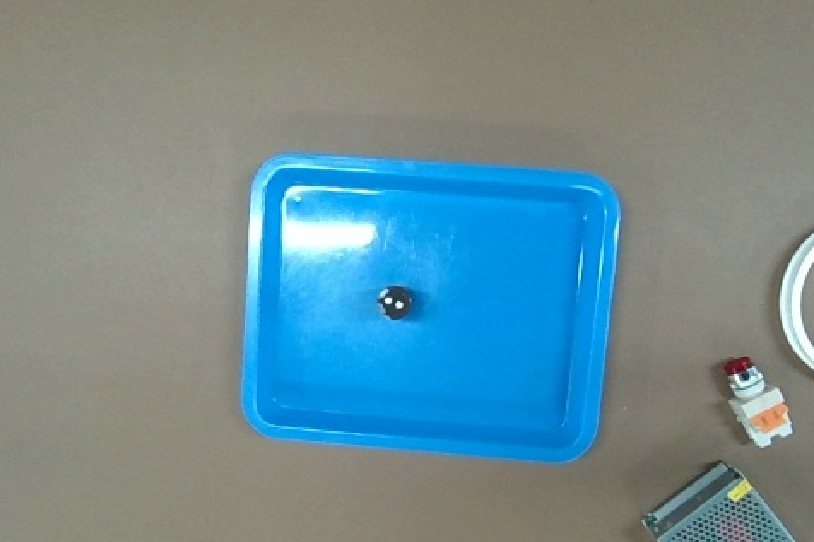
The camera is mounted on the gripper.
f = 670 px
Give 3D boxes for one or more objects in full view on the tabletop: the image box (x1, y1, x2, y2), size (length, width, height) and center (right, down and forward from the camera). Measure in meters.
- blue plastic tray: [243, 156, 619, 462]; [0.333, 0.265, 0.031]; [0.018, 0.036, 0.623] m

